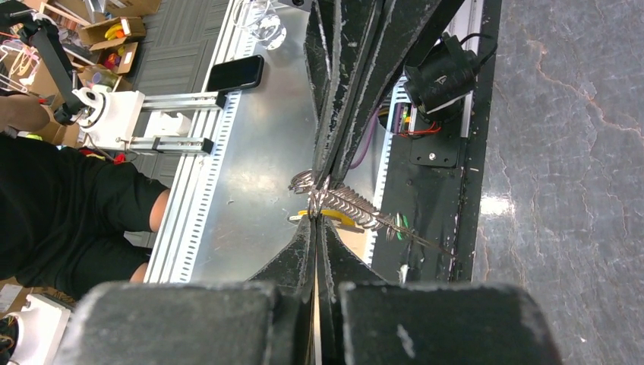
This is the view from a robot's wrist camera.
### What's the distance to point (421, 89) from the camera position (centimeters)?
40.5

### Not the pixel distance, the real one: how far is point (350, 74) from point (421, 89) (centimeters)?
32.3

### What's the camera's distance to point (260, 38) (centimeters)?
69.4

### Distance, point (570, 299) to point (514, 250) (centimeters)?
7.9

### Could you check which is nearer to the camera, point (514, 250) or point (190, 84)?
point (514, 250)

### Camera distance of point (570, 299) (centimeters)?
39.4

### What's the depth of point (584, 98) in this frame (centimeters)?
44.7

